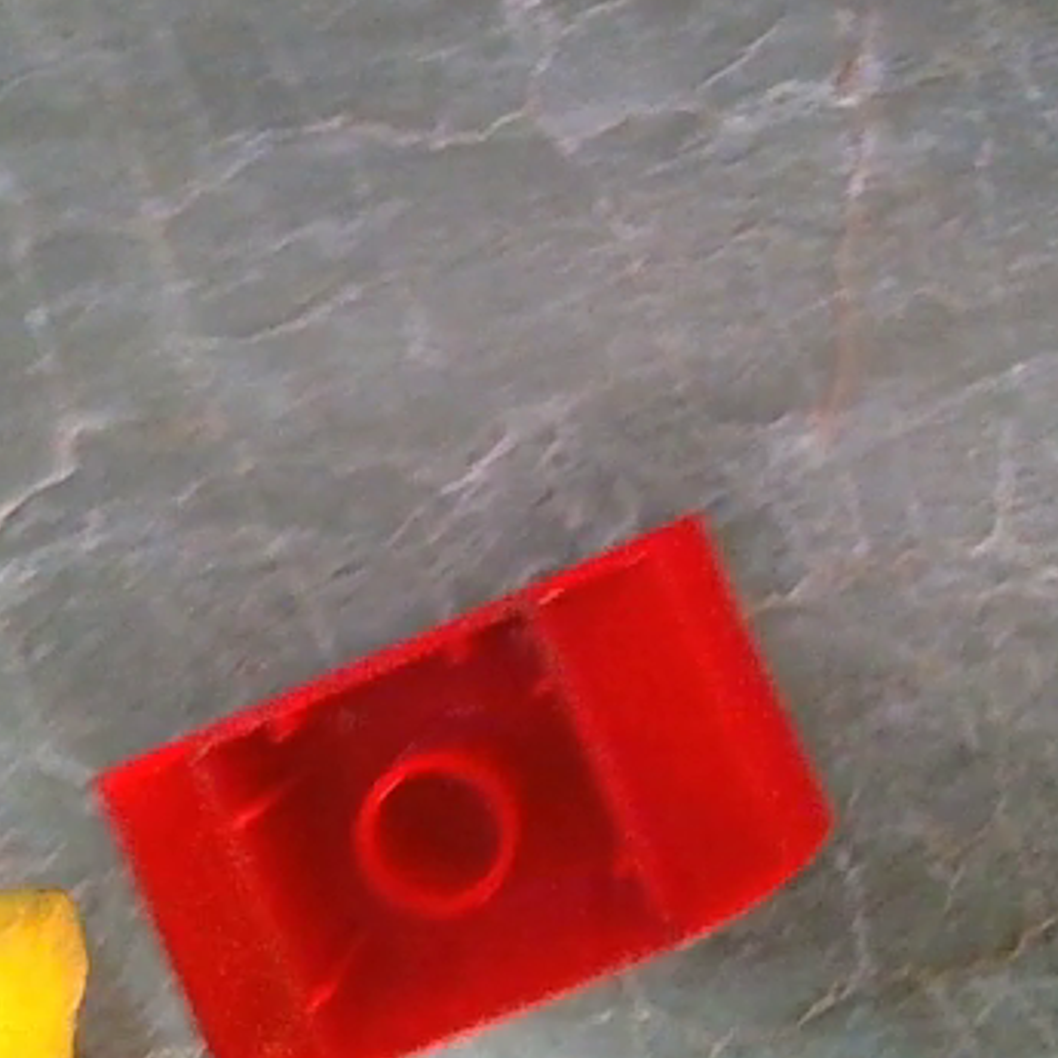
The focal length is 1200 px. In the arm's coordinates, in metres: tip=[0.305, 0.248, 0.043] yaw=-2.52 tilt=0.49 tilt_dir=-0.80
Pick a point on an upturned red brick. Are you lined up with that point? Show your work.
Upturned red brick: at (470, 832)
Spot straight below the gripper: (598, 927)
Offset right in the picture ≈ -0.011 m
Offset up in the picture ≈ 0.007 m
Picture right, in the arm's axes = (cos(yaw), sin(yaw)) = (cos(-2.52), sin(-2.52)) = (-0.813, -0.582)
Picture up, in the arm's axes = (-sin(yaw), cos(yaw)) = (0.582, -0.813)
Move = offset right · picture right + offset up · picture up = -0.011 · (-0.813, -0.582) + 0.007 · (0.582, -0.813) = (0.013, 0.001) m
Target = tip + move = (0.305, 0.248) + (0.013, 0.001) = (0.318, 0.249) m
Length of the move = √(0.013² + 0.001²) = 0.013 m
Lined up (within 0.02 m)? 0.013 < 0.02, so yes
